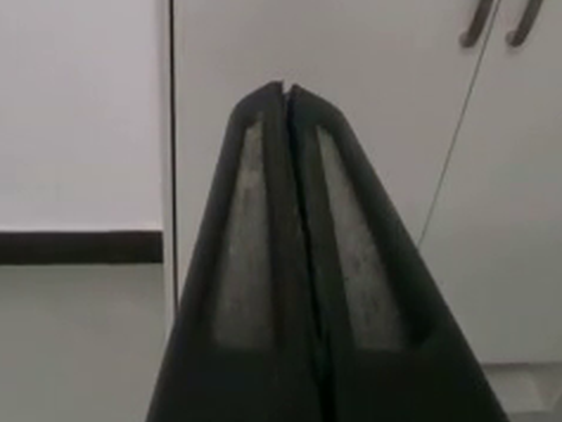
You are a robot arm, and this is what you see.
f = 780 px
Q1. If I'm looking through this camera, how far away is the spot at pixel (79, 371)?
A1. 116.0 cm

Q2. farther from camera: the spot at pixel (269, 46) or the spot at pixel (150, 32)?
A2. The spot at pixel (150, 32)

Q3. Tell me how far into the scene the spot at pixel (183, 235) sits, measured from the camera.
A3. 75.7 cm

